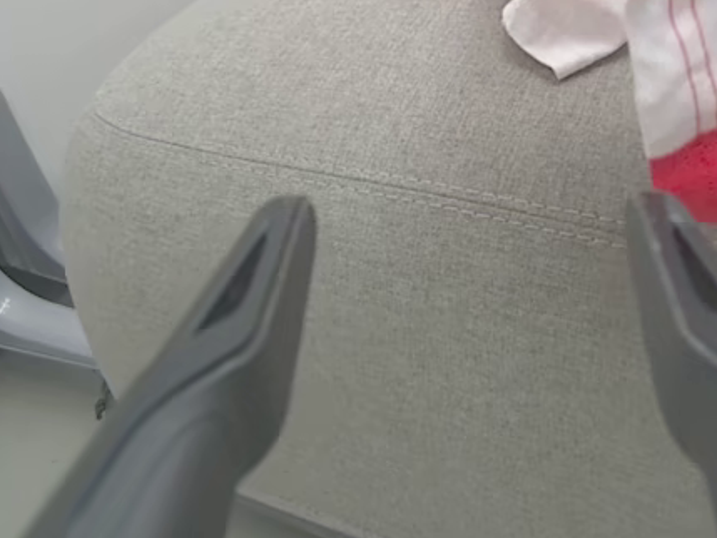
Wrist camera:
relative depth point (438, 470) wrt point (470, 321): 6 cm
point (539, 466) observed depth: 34 cm
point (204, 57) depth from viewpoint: 42 cm
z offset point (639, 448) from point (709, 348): 23 cm
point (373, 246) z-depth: 34 cm
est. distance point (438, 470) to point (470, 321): 9 cm
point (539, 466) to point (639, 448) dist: 5 cm
